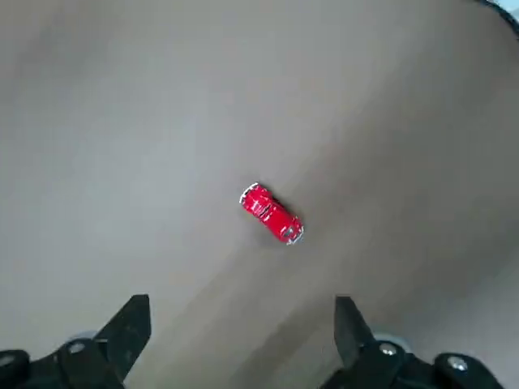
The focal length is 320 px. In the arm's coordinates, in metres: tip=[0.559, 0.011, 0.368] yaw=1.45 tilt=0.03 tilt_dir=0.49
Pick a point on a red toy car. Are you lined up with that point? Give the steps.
Red toy car: pixel (256, 198)
Going straight down, the gripper lands at: (256, 198)
Error right in the picture ≈ 0.001 m
Error up in the picture ≈ -0.001 m
Picture right, in the arm's axes = (cos(yaw), sin(yaw)) = (cos(1.45), sin(1.45)) = (0.121, 0.993)
Picture up, in the arm's axes = (-sin(yaw), cos(yaw)) = (-0.993, 0.121)
Move = error right * picture right + error up * picture up = 0.001 * (0.121, 0.993) + (-0.001) * (-0.993, 0.121) = (0.001, 0.001) m
Target = tip + move = (0.559, 0.011) + (0.001, 0.001) = (0.560, 0.012) m
Distance to move = sqrt(0.001^2 + 0.001^2) = 0.001 m
Lined up (within 0.02 m)? 0.001 < 0.02, so yes
